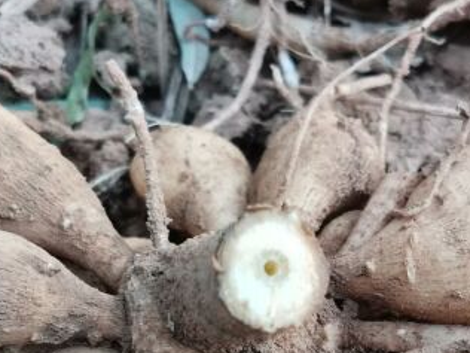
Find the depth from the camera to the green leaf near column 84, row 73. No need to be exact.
16 in.
